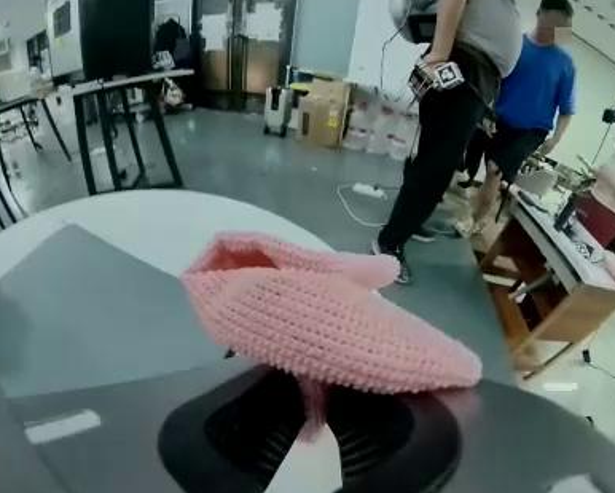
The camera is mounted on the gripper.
The depth of point (359,157) is 2.42 meters.
The z-distance from the camera to point (298,58) is 2.81 meters.
Point (179,96) has a depth from the camera of 3.13 meters.
Point (244,141) appears at a camera distance of 2.43 meters.
Point (453,203) lies at roughly 1.91 meters from the camera.
